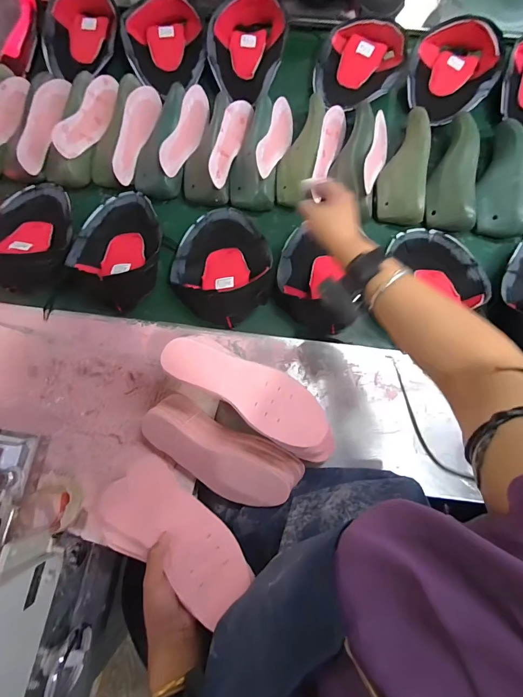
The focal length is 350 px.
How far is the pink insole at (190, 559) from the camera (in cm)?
45.9
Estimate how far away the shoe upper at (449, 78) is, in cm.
74.6
